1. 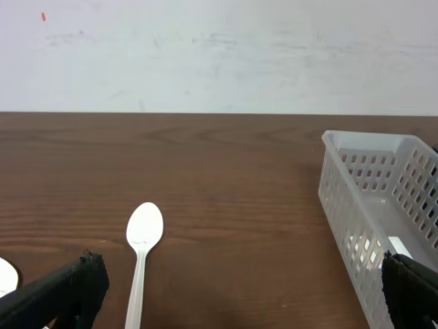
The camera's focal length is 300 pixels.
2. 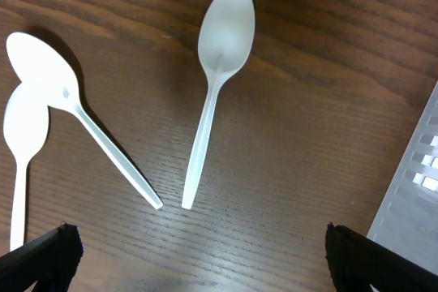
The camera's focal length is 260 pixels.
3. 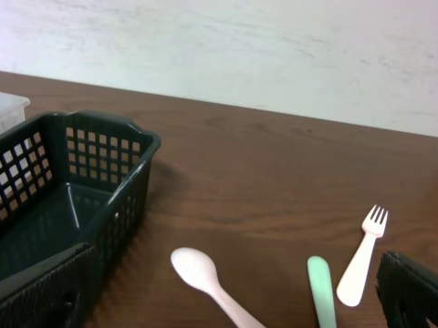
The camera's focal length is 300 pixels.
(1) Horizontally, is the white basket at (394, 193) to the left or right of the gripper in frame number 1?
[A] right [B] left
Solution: [A] right
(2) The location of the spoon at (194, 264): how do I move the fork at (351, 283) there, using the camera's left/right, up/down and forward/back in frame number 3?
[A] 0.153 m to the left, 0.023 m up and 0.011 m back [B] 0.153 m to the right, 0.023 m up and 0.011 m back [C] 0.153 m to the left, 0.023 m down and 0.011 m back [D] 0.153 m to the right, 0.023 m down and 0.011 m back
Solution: [A] 0.153 m to the left, 0.023 m up and 0.011 m back
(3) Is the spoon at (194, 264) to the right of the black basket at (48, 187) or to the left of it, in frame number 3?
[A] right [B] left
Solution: [A] right
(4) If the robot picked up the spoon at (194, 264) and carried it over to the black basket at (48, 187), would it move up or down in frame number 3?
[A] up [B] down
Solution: [A] up
